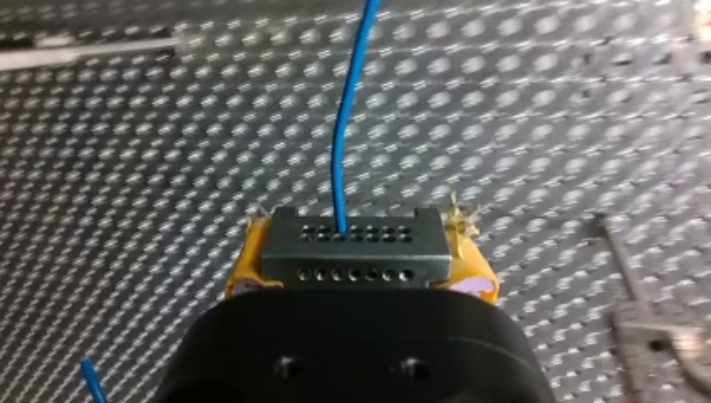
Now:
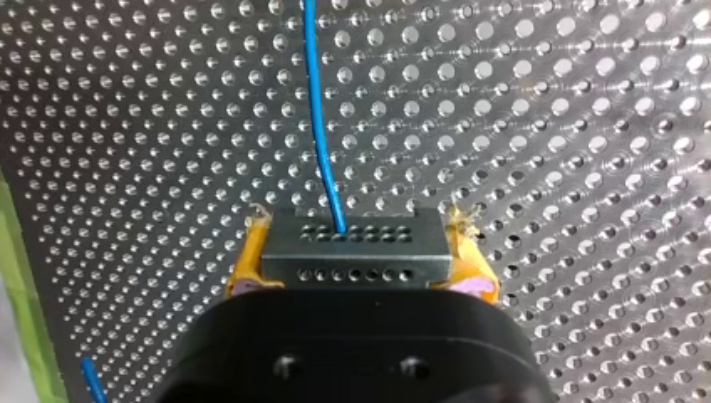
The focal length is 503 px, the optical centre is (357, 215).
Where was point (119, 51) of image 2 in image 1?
out of view
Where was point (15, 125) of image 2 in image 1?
out of view
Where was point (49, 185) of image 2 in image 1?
out of view
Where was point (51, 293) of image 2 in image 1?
out of view
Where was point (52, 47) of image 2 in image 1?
out of view
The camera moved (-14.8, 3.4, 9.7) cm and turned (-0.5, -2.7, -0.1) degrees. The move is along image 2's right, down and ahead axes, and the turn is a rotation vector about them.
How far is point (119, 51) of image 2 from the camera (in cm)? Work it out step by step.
Match in image 1: out of view, so can't triangulate
Depth by eye ≈ 35.1 cm
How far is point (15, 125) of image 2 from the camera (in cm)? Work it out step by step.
Match in image 1: out of view, so can't triangulate
Depth by eye ≈ 40.4 cm
